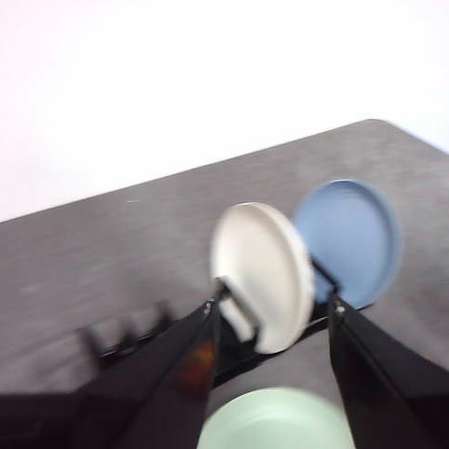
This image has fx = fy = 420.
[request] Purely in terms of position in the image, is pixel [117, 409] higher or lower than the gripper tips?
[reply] Pixel [117, 409] is lower in the image.
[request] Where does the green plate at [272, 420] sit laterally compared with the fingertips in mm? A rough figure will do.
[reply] The lateral offset of the green plate at [272, 420] from the gripper fingertips is 2 mm left.
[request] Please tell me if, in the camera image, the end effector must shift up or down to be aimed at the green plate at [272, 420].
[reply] To aim directly at the green plate at [272, 420], the end effector must shift, in its own camera frame, down.
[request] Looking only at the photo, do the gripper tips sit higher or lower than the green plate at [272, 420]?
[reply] The gripper tips are higher in the photo.
